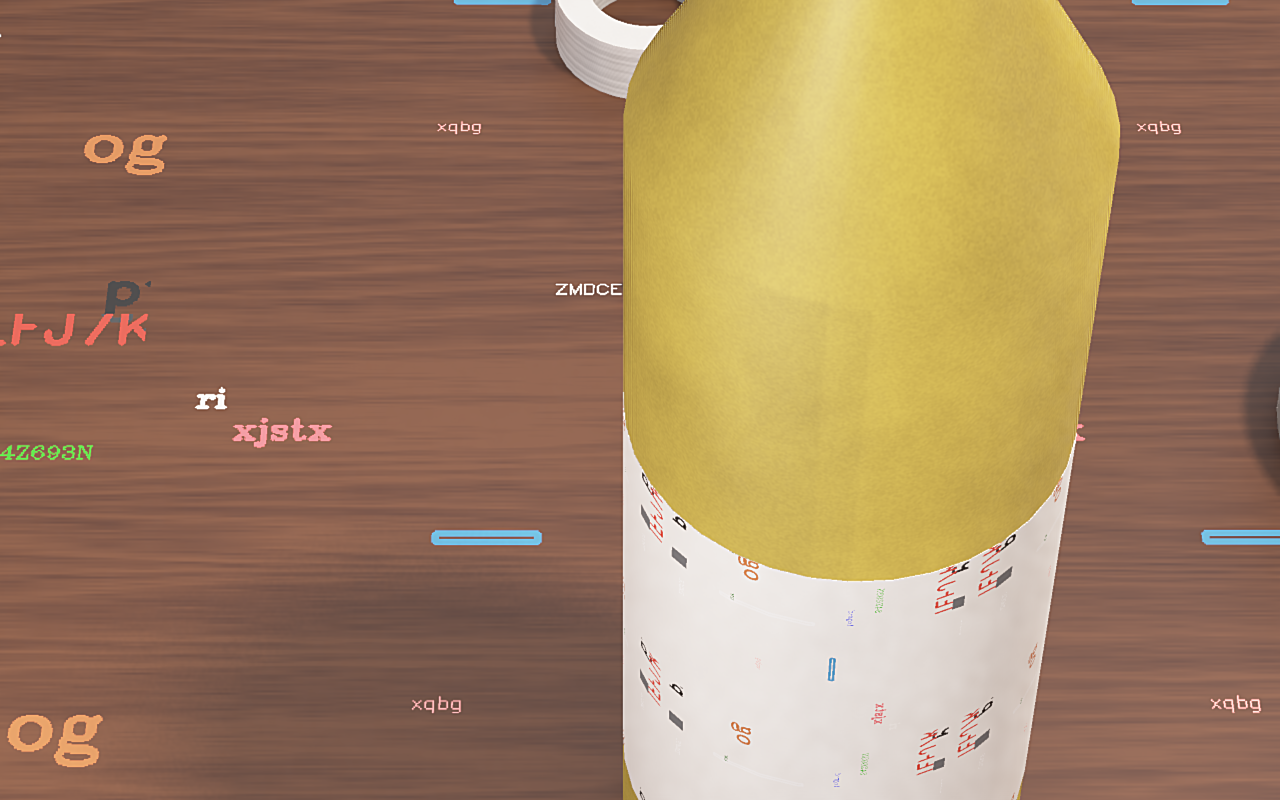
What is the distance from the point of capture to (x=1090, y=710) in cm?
83.7

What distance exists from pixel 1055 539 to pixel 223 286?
29.4 centimetres

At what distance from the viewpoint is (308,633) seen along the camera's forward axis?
85.0 centimetres

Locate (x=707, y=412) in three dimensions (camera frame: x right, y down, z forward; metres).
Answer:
(0.012, 0.002, 0.646)

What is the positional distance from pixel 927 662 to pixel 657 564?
0.056 m

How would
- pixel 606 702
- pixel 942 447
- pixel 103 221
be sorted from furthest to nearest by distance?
1. pixel 103 221
2. pixel 606 702
3. pixel 942 447

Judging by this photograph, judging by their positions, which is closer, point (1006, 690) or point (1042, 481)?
point (1042, 481)

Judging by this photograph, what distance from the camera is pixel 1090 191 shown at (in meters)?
0.620

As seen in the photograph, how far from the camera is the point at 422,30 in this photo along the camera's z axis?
980mm

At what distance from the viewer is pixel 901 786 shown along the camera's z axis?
723 millimetres

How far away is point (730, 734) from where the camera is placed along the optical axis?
0.717 m

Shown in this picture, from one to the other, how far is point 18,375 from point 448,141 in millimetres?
133

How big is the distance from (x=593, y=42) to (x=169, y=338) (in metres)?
0.140

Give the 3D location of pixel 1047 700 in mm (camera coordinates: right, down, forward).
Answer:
(95, 70, 839)

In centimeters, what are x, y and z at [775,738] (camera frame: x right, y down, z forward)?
(2.7, 6.7, 71.1)

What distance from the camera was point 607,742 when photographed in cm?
83.1

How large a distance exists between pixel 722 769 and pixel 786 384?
0.127 m

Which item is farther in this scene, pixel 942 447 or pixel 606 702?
pixel 606 702

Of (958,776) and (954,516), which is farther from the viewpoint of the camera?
(958,776)

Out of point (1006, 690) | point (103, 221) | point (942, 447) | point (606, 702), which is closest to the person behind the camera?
point (942, 447)

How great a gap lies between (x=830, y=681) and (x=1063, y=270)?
111 millimetres

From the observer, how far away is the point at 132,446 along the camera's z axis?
887 millimetres

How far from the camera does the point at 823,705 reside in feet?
2.293
